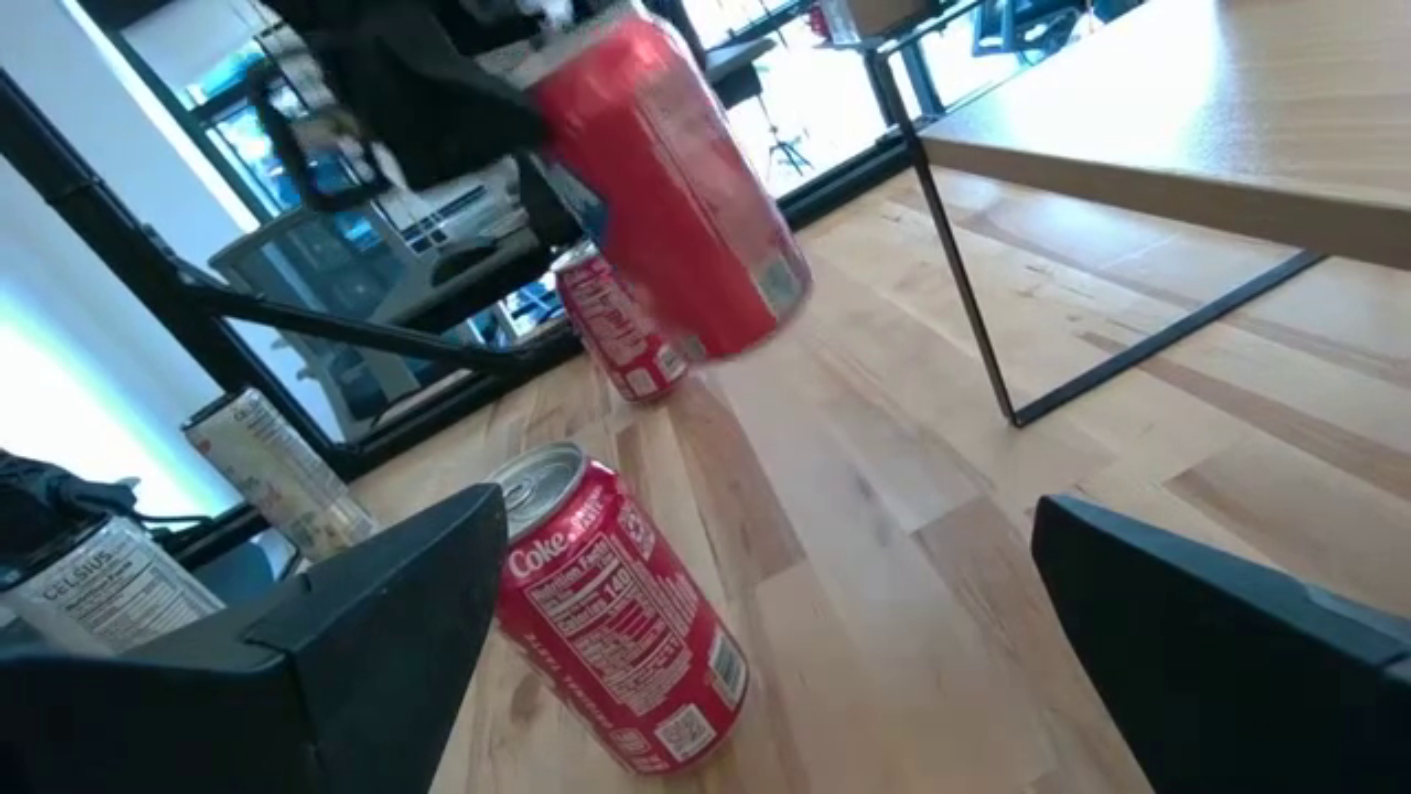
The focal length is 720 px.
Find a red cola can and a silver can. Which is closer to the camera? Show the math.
Red cola can: at (653, 179), depth ≈ 23.6 cm
Silver can: at (111, 596), depth ≈ 35.4 cm
Depths: 23.6 < 35.4
Closer: red cola can
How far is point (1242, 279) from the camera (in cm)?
35.5
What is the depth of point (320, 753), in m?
0.064
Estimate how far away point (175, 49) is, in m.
3.031
